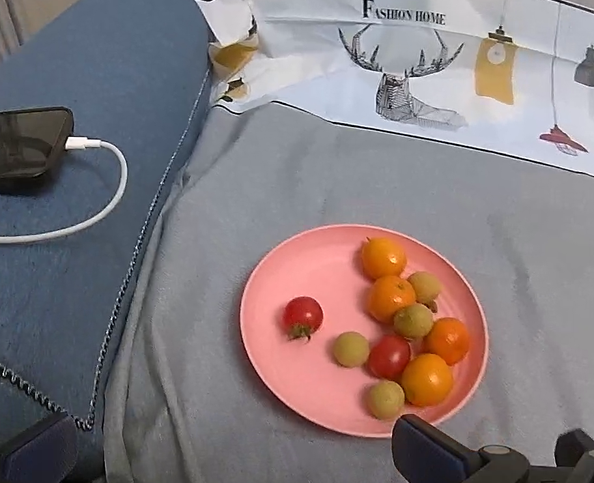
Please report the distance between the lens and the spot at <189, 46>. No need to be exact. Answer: 52cm.
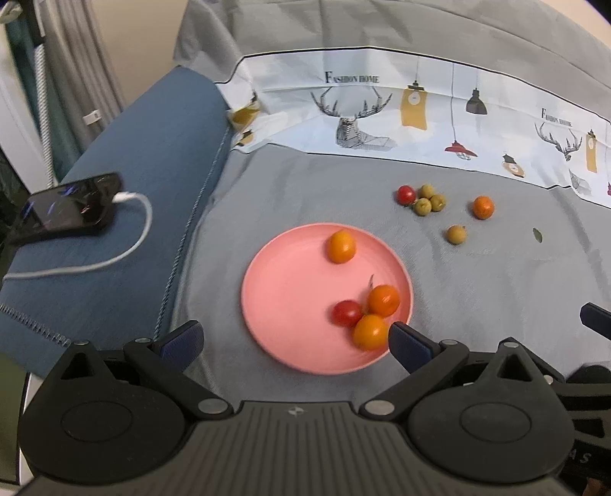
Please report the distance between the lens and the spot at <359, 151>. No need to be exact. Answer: 51cm.
